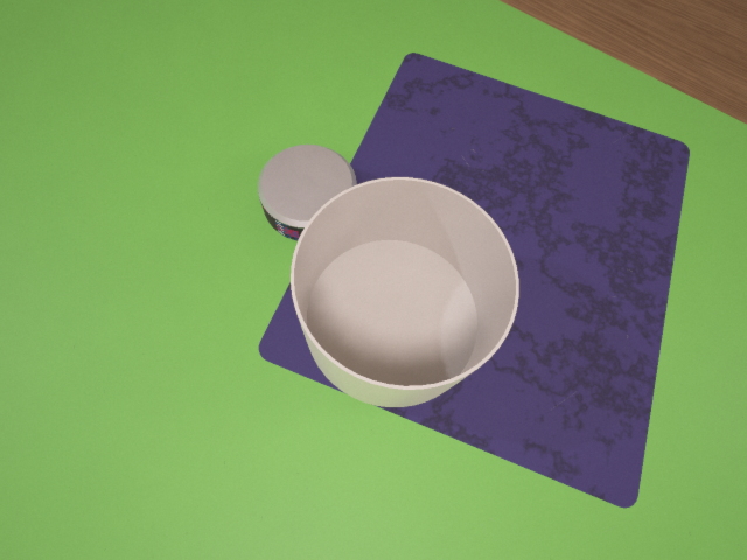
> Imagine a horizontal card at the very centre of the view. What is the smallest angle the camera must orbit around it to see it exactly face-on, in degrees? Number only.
22
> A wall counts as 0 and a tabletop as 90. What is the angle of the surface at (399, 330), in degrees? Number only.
90
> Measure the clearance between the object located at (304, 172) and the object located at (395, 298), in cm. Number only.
1.6
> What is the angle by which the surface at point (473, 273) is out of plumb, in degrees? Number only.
1
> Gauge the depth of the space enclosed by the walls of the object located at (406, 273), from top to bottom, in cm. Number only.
9.2
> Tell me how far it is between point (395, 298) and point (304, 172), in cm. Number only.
13.4
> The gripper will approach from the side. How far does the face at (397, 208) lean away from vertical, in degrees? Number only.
1
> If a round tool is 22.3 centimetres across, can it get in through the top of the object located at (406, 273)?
No.
